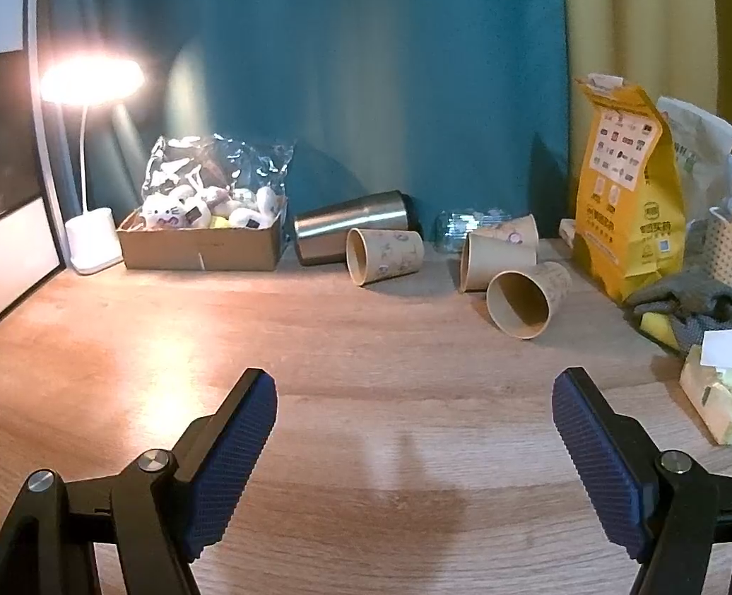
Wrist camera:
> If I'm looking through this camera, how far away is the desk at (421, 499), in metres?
0.274 metres
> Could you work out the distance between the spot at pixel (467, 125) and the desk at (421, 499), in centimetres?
50.1 centimetres
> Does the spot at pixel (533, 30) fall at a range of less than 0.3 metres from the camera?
no
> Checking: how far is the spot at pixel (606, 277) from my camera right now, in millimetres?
474 millimetres
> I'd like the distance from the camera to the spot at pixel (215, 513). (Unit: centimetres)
8.0 centimetres
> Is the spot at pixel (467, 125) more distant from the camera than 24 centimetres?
yes
